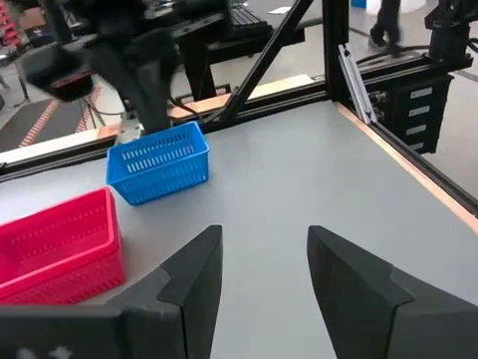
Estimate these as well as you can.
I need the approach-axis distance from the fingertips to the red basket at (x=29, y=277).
16.3cm along the approach axis.
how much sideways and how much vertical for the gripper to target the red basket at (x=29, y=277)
Jog 21.2cm left and 13.7cm down.
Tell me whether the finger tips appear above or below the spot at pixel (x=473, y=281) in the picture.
In the picture, the finger tips are above the spot at pixel (x=473, y=281).
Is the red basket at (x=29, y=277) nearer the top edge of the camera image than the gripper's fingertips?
No.
